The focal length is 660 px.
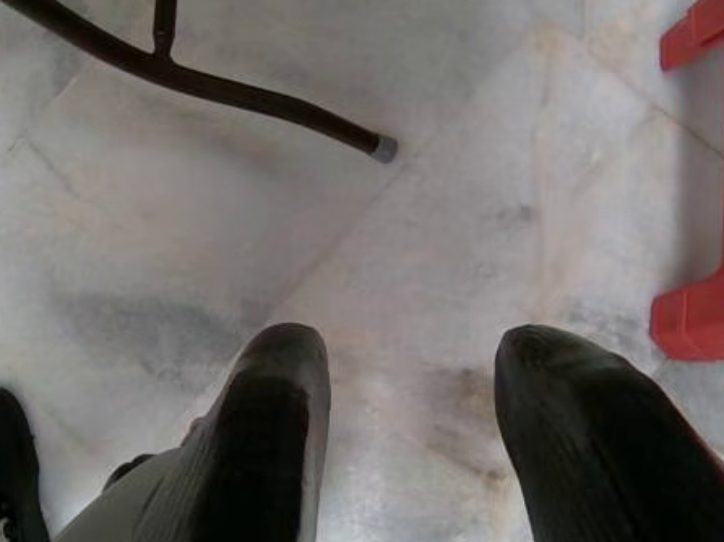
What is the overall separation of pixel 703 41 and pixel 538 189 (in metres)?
0.20

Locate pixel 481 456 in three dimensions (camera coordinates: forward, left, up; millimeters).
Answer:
(640, -115, -182)

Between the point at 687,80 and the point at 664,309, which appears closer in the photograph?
the point at 664,309

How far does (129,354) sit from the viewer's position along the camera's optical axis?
2.085 feet

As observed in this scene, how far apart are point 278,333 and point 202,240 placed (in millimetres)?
586

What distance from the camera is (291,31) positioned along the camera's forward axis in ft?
2.29

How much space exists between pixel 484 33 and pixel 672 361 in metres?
0.39

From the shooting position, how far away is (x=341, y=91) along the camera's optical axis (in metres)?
0.69

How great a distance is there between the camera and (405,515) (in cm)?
63.1

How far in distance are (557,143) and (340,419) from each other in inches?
14.16

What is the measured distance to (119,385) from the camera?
630 millimetres

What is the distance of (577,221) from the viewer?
0.68 m

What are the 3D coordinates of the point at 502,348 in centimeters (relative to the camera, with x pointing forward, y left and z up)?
(10.0, -2.1, -1.2)

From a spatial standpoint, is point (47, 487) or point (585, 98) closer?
point (47, 487)

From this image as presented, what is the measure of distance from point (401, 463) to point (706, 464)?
59.8 centimetres

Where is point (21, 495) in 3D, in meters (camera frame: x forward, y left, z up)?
(0.584, 0.321, -0.212)

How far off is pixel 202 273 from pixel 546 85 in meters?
0.41

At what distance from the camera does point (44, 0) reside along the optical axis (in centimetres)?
44.3

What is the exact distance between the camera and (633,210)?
687mm

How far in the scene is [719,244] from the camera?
67.9 cm
